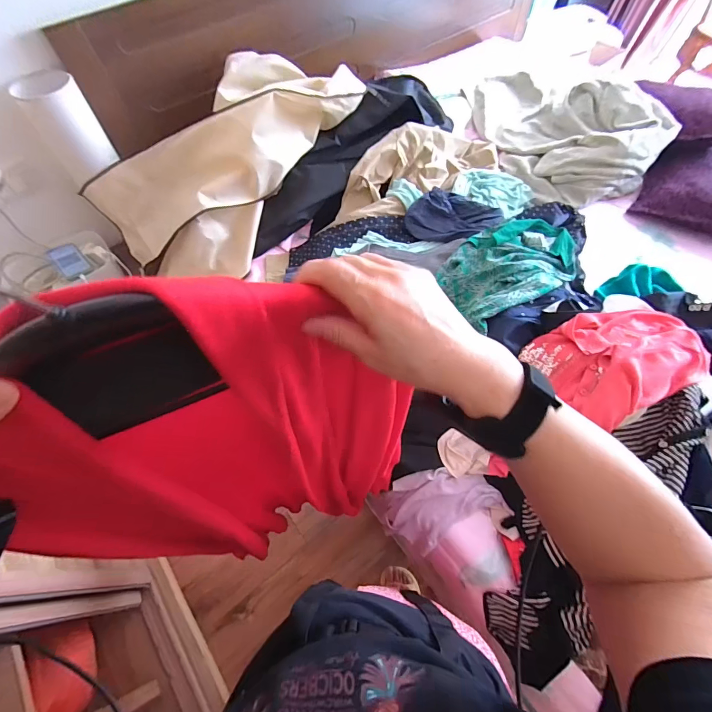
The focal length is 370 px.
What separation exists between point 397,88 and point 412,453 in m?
1.23

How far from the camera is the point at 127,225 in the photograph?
108.2 cm

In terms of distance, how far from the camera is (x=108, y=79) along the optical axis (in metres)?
0.93

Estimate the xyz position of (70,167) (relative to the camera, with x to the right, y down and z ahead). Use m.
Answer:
(-0.791, -0.521, 1.021)

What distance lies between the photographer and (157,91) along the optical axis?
104.1 cm

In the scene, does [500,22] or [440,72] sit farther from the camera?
[500,22]

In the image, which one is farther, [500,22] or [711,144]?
[500,22]

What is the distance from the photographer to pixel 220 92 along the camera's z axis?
100.9 cm

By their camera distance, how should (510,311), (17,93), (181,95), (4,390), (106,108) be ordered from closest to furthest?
1. (4,390)
2. (510,311)
3. (17,93)
4. (106,108)
5. (181,95)

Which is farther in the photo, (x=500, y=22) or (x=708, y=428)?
(x=500, y=22)

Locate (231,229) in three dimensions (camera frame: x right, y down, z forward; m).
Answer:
(-0.362, -0.367, 1.073)

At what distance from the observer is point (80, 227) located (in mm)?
1148

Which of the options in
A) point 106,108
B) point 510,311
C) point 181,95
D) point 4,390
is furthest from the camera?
point 181,95

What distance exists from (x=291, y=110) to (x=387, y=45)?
669mm

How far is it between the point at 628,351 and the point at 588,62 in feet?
5.97

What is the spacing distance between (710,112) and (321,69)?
46.52 inches

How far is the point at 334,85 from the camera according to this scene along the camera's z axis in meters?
1.01

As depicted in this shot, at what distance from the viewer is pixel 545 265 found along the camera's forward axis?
2.849 feet

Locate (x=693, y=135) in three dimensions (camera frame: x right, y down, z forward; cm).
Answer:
(96.5, -63.1, 105.4)

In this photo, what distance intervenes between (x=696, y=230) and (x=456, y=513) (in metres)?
1.03

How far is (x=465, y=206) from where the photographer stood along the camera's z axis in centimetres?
102.0

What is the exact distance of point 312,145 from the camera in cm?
109.4

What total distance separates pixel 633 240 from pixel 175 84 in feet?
4.51
